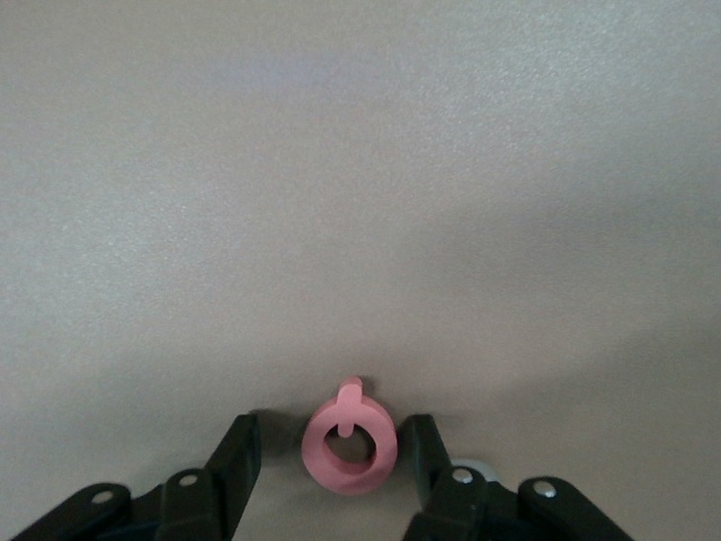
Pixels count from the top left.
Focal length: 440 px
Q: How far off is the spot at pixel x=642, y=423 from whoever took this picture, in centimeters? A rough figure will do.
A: 15
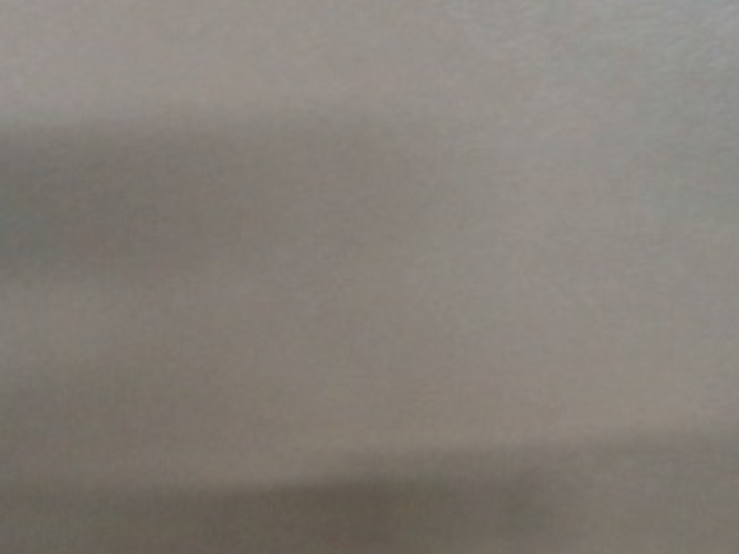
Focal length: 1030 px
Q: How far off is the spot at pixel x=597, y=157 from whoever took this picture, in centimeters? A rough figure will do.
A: 21
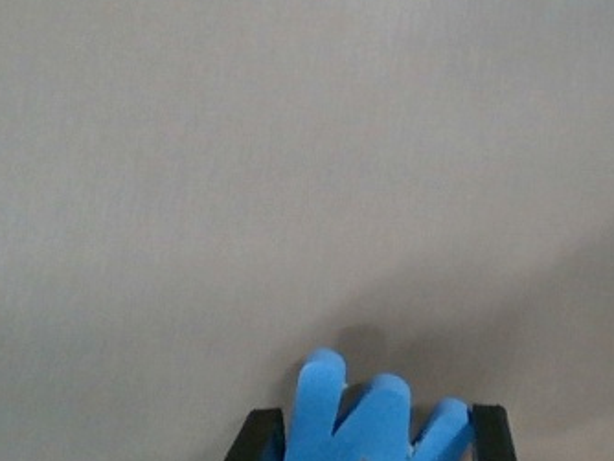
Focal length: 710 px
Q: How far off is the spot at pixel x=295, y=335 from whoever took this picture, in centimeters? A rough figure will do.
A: 17
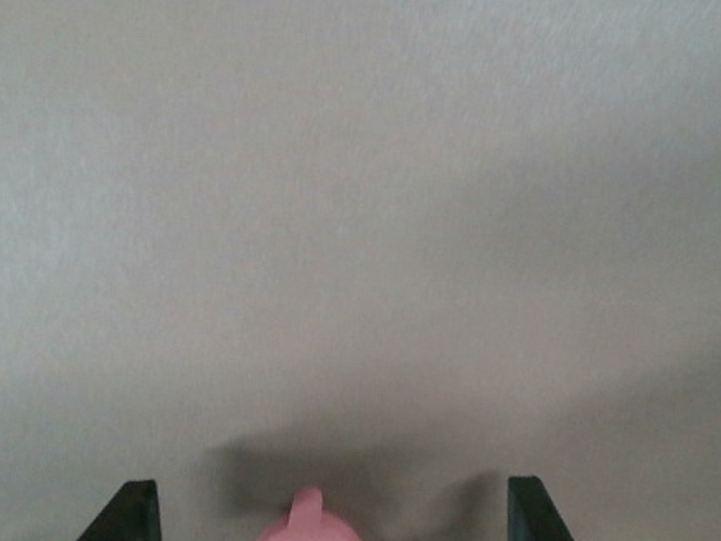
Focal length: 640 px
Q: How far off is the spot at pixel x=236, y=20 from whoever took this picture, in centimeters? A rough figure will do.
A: 16
